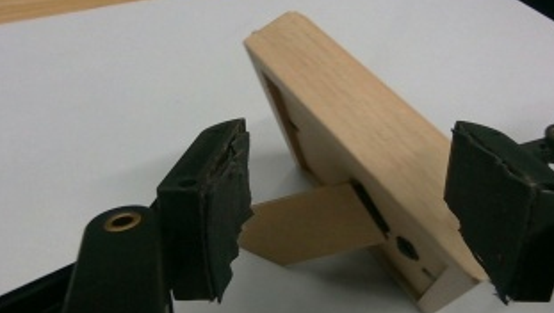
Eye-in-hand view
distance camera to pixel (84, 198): 23.0 centimeters
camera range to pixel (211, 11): 37.1 centimeters
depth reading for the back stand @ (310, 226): 18.8 centimeters
